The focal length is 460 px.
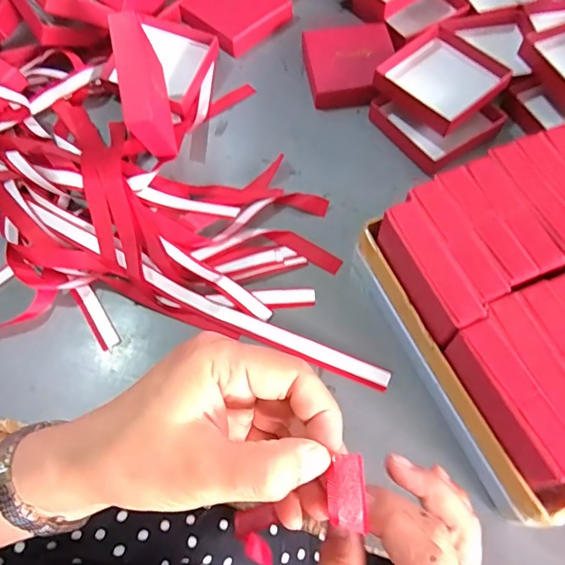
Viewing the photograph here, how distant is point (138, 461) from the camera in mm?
178

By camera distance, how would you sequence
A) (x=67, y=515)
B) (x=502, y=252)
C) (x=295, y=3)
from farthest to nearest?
(x=295, y=3) → (x=502, y=252) → (x=67, y=515)

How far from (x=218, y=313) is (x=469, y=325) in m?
0.199

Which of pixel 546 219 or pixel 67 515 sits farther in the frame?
pixel 546 219

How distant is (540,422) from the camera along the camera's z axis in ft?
0.812

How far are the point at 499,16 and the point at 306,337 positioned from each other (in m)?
0.416

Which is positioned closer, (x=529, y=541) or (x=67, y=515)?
(x=67, y=515)

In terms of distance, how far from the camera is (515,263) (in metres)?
0.288

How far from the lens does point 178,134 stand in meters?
0.467

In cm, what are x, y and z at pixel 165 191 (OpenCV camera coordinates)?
(-10.7, -8.3, 42.3)

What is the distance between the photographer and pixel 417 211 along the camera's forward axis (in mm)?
305

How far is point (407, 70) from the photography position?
18.00 inches

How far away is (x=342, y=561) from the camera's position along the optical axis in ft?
0.689

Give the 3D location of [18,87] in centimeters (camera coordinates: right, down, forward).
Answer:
(-27.2, -20.1, 47.9)

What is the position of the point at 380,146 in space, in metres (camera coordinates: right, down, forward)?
(0.094, -0.131, 0.448)

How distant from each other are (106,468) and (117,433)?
14 millimetres

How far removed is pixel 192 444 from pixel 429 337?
0.187 meters

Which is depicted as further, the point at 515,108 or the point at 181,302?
the point at 515,108

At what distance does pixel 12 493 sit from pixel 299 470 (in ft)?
0.412

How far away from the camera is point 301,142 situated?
45.8 centimetres

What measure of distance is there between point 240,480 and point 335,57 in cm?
43.4

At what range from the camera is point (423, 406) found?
1.117ft

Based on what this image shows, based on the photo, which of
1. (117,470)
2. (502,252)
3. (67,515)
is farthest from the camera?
(502,252)
